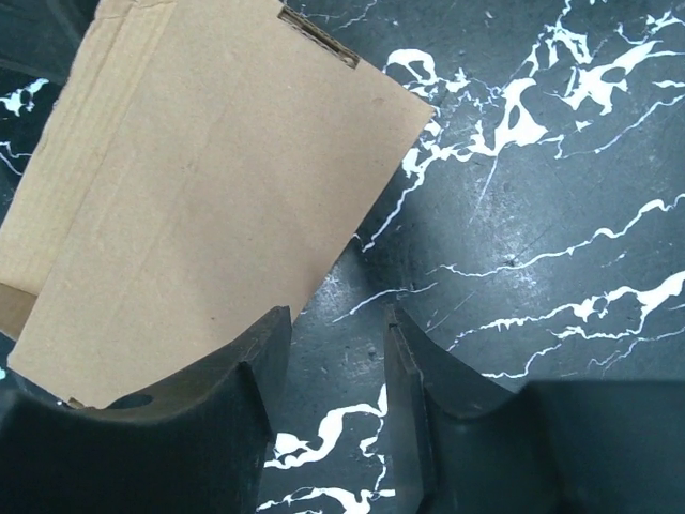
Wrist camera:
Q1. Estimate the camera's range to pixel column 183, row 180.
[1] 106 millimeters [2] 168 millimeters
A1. 2

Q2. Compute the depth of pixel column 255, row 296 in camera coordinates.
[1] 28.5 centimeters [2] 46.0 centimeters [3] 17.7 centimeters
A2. 3

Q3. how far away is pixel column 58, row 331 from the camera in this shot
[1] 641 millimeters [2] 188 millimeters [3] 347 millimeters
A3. 2

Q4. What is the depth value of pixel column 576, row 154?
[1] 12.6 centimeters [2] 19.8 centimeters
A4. 2

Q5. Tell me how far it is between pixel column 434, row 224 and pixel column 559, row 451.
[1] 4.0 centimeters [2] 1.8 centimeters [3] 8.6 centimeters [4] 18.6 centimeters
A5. 4

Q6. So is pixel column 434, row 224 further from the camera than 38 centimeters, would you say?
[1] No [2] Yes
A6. 1

